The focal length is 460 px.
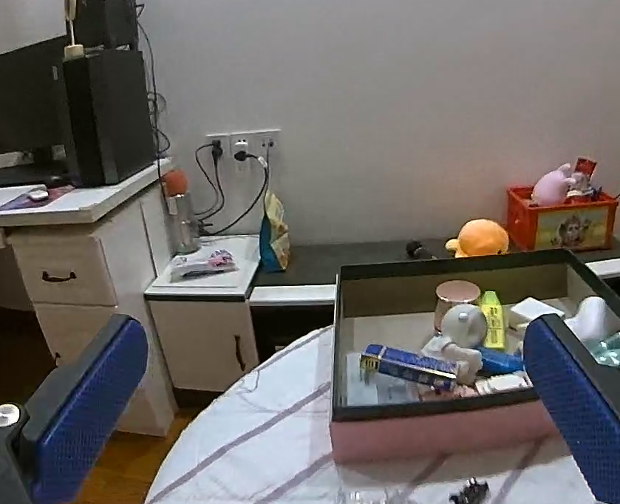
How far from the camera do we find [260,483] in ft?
0.994

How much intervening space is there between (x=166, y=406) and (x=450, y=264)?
108.0cm

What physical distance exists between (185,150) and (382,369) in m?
1.241

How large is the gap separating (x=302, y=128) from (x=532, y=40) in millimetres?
791

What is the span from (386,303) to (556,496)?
0.962 ft

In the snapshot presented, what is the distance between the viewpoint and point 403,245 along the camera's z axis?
1426 mm

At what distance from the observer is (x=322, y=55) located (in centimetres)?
127.1

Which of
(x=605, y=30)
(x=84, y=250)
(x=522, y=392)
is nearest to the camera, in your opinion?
(x=522, y=392)

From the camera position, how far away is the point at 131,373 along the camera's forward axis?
0.104 meters

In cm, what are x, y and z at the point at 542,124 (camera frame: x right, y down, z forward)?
(74.9, -39.2, 128.7)

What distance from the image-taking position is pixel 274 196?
138.6 cm

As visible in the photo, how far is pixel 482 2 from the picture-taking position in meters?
1.158

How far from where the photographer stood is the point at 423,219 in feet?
4.737

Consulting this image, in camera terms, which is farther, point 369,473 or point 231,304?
point 231,304

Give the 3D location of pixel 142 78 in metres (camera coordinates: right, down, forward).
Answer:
(-0.517, -0.510, 1.244)

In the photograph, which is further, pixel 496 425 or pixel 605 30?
pixel 605 30

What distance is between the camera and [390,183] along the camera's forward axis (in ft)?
4.622

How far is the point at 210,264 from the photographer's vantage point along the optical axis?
1.244 m

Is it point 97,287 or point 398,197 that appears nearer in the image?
point 97,287

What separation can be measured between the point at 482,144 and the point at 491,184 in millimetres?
136

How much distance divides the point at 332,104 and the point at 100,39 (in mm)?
715

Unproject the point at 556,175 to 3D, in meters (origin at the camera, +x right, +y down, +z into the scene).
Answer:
(0.734, -0.209, 1.203)

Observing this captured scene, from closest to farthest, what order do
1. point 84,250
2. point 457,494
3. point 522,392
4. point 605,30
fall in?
point 457,494 → point 522,392 → point 84,250 → point 605,30
